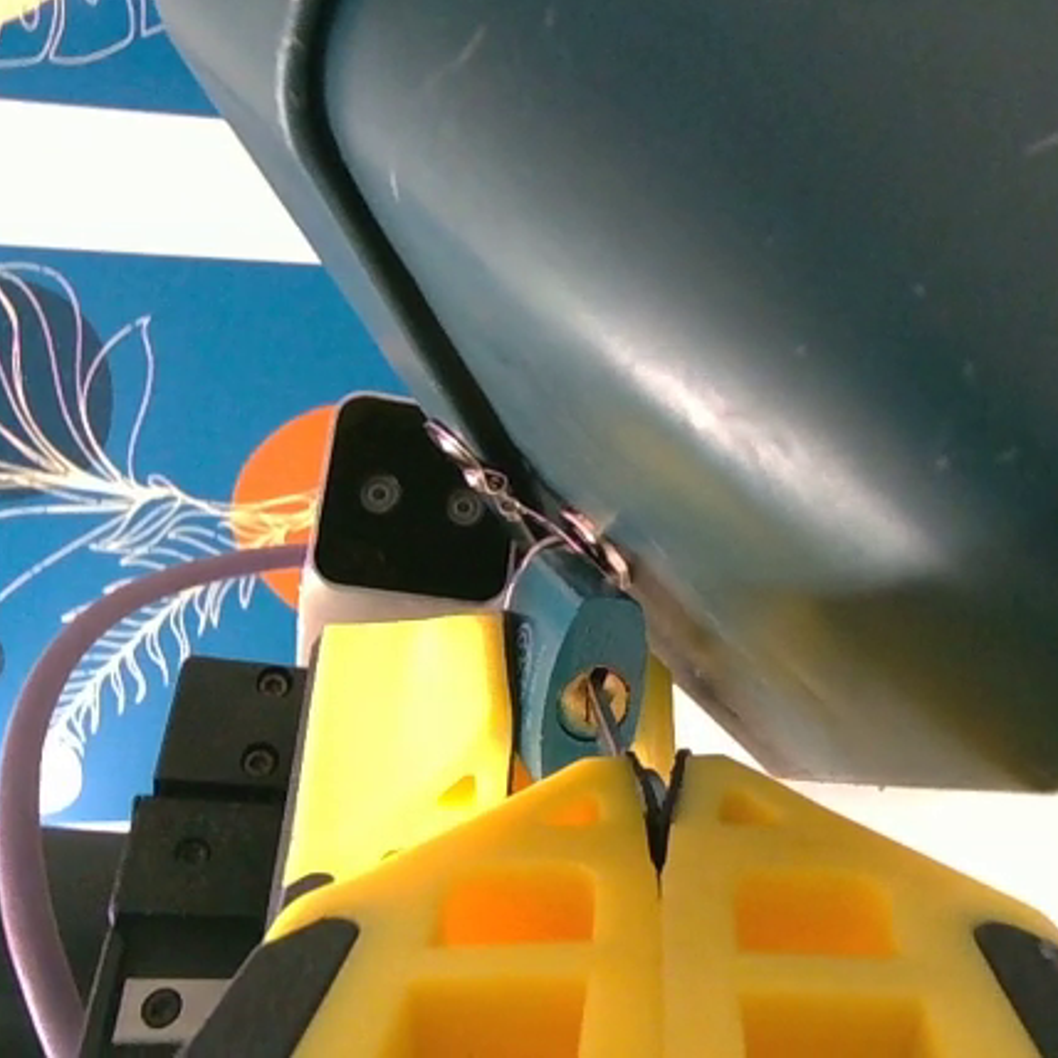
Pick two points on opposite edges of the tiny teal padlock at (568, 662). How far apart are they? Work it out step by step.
Real span ~ 1.6 cm
Edge pixels: (514, 666), (645, 657)
Apparent span = sqrt((645 - 514)**2 + (666 - 657)**2) = 131 px
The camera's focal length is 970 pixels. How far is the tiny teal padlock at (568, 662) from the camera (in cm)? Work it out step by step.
Distance from the camera = focal length * real span / apparent span = 970 * 1.6 / 131 = 11.8 cm
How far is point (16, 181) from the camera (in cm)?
70.1
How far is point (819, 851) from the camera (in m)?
0.073
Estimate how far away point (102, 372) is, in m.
0.702
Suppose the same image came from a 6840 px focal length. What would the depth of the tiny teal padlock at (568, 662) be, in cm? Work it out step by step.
Distance from the camera = focal length * real span / apparent span = 6840 * 1.6 / 131 = 83.5 cm
